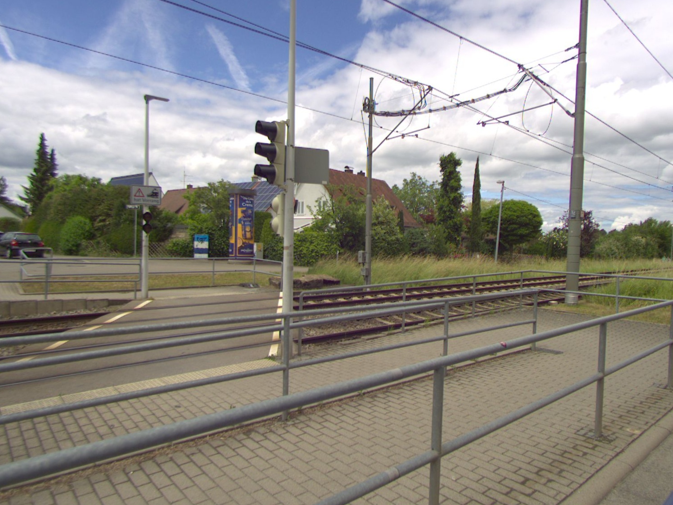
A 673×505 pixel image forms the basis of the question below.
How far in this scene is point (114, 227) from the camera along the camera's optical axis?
2695cm

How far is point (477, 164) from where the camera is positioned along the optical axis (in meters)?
38.1

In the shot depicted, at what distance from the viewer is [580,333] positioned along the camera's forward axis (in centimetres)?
785

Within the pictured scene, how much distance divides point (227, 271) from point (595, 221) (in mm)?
48669

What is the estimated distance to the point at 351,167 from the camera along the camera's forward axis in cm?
4687

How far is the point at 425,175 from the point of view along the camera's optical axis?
198 feet

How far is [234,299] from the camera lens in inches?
495

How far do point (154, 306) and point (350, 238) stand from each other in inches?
697

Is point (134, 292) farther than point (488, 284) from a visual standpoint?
No

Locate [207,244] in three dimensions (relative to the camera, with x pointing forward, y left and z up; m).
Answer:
(26.75, 7.67, 0.45)

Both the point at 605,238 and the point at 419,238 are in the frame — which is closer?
the point at 419,238

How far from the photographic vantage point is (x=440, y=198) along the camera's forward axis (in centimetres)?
3701

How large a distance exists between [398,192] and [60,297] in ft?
170

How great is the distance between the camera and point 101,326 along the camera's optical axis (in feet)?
27.8

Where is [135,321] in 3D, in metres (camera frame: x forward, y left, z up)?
(9.15, 4.07, -1.35)

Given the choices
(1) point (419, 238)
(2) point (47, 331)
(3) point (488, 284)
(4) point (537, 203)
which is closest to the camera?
(2) point (47, 331)

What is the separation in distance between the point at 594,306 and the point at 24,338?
13174 mm

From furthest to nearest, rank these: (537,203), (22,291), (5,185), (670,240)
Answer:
(670,240) → (5,185) → (537,203) → (22,291)

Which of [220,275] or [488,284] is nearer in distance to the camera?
[220,275]

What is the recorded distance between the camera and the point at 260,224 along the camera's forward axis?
1151 inches

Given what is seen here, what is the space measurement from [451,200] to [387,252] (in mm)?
9492

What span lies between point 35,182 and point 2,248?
33.8 metres

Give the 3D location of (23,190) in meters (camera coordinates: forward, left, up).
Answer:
(53.54, 37.09, 7.07)
